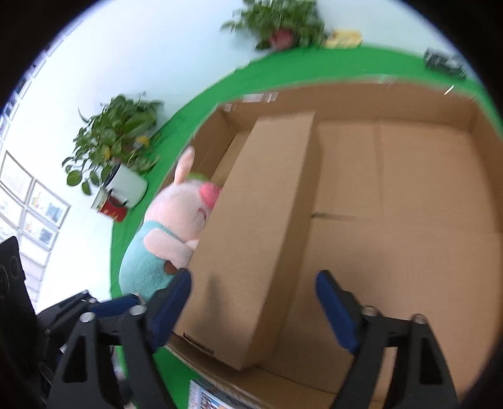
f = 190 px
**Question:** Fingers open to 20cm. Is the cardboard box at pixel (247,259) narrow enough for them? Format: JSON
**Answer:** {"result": true}

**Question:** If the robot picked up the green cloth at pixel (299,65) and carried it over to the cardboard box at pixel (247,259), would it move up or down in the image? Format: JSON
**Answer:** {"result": "down"}

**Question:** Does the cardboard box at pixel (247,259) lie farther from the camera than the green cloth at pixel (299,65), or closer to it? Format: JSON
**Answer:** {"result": "closer"}

